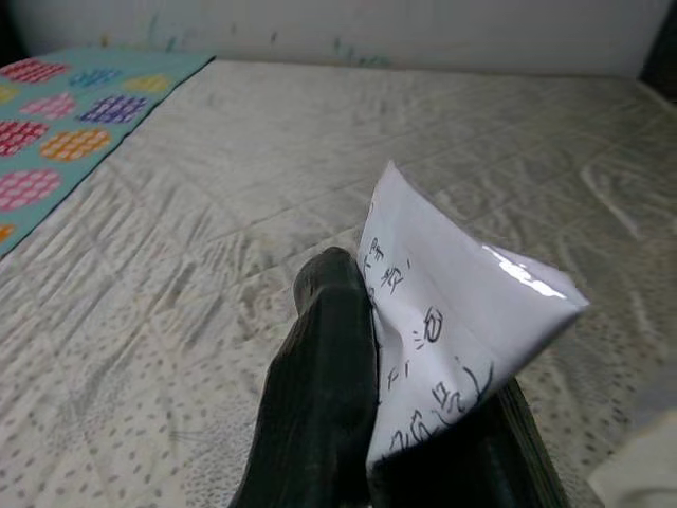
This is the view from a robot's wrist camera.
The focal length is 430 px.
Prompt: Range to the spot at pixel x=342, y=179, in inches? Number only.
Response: 30.8

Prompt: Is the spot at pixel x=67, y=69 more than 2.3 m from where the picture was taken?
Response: no

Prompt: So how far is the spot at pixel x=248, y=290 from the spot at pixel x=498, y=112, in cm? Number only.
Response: 78.0

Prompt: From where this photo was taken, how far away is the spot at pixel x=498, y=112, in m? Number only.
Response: 1.022

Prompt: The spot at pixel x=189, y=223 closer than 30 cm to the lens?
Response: no

